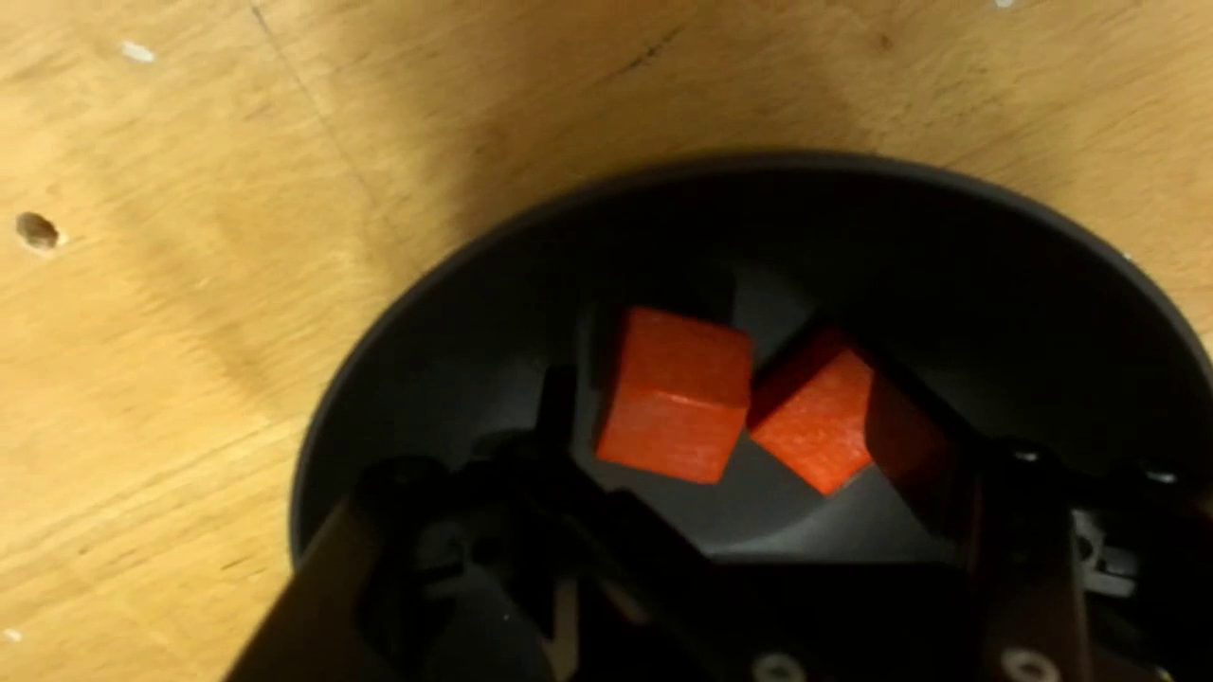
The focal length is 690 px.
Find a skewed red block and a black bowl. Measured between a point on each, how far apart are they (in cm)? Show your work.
Skewed red block: at (679, 401), depth ~ 14.9 cm
Black bowl: at (941, 292), depth ~ 15.0 cm
Gap across the image ~ 6.1 cm
Depth gap = 15.0 - 14.9 = 0.1 cm
Total distance = sqrt(gap across the image**2 + depth gap**2) = sqrt(6.1**2 + 0.1**2) = 6.1 cm
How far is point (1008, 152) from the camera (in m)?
0.16
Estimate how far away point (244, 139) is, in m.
0.16
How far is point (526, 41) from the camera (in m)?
0.15
